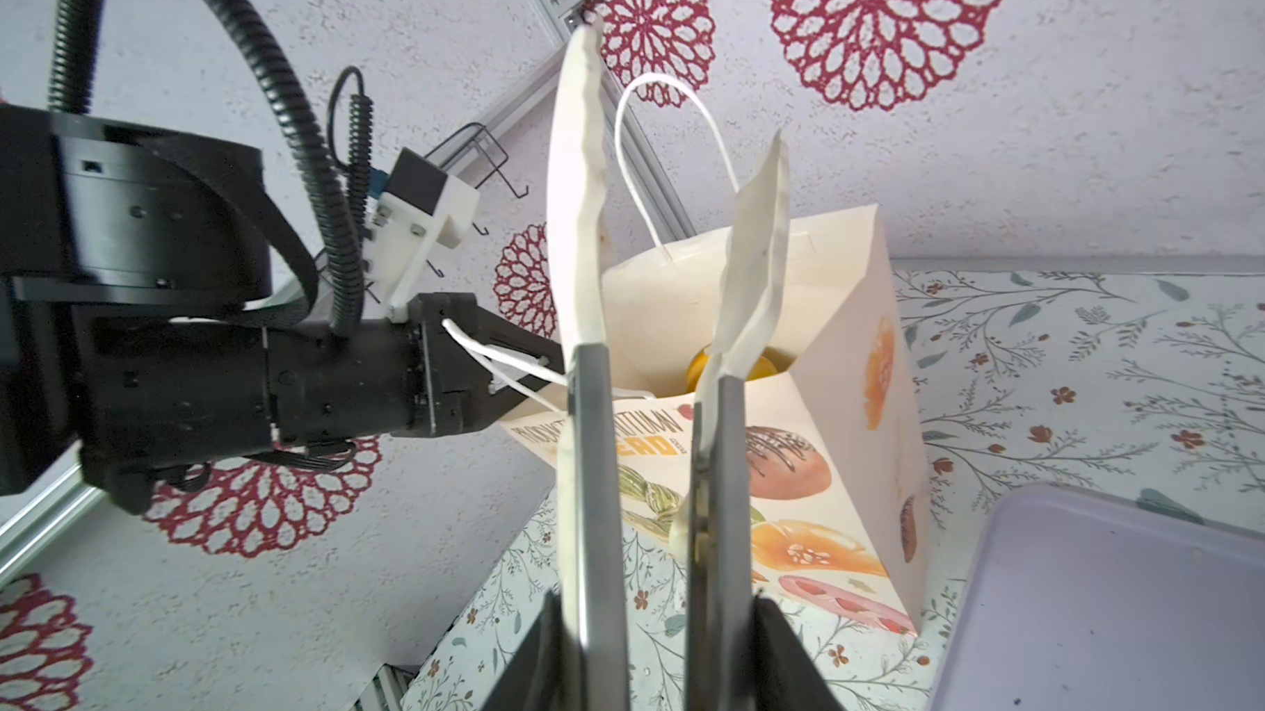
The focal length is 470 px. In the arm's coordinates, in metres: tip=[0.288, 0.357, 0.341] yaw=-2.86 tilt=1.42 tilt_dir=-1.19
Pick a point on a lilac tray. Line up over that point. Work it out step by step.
Lilac tray: pixel (1142, 655)
Where the gripper would land: (657, 625)
Error right in the image ≈ 0.136 m
Error up in the image ≈ 0.071 m, after correcting for the viewing angle (in raw pixels, the point is below the landing spot)
Image right, in the arm's axes = (cos(yaw), sin(yaw)) = (cos(-2.86), sin(-2.86)) = (-0.961, -0.278)
Image up, in the arm's axes = (-sin(yaw), cos(yaw)) = (0.278, -0.961)
Move = error right × image right + error up × image up = 0.136 × (-0.961, -0.278) + 0.071 × (0.278, -0.961) = (-0.111, -0.106) m
Target = tip + move = (0.288, 0.357) + (-0.111, -0.106) = (0.177, 0.251) m
Length of the move = √((-0.111)² + (-0.106)²) = 0.153 m
Lined up before moving (within 0.02 m)? 0.153 ≥ 0.02, so no
